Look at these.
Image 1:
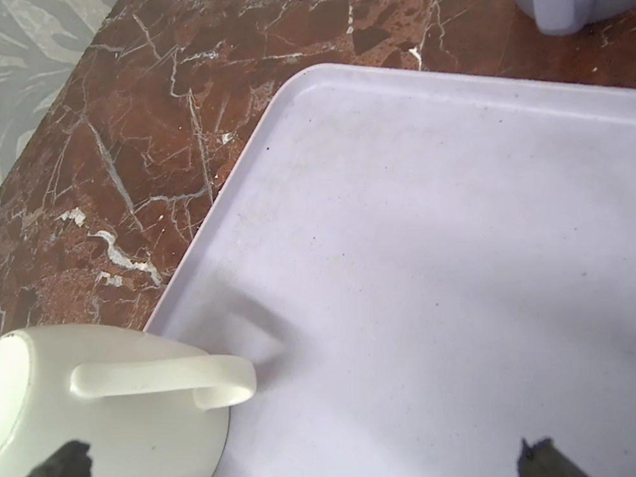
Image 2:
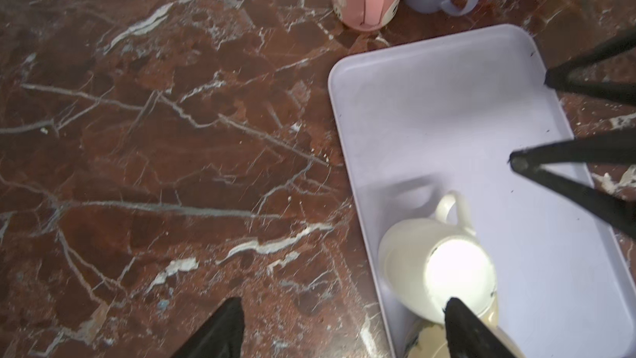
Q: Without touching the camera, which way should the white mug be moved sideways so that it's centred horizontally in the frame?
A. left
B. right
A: A. left
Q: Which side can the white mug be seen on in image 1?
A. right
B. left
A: B. left
